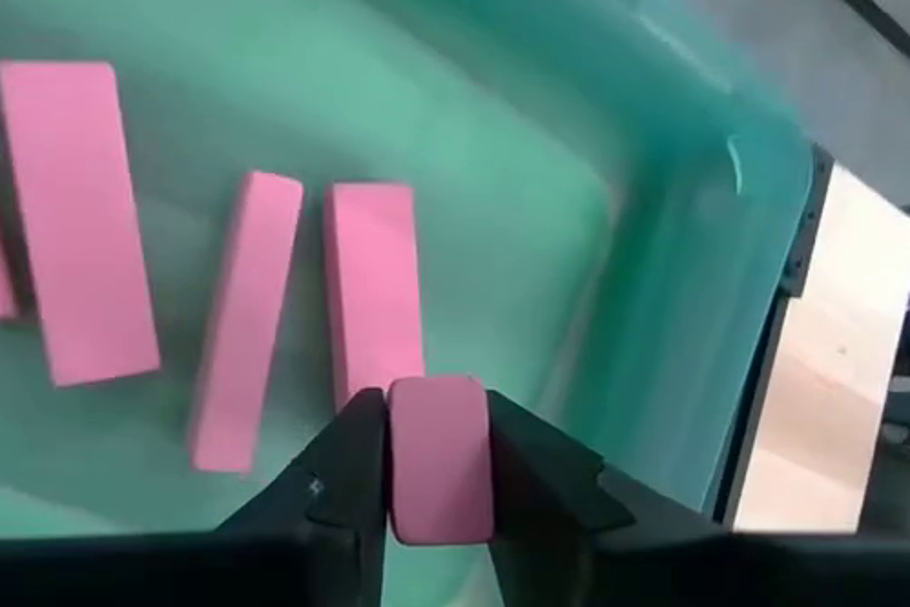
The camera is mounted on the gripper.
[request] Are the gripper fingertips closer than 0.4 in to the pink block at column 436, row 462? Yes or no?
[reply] No
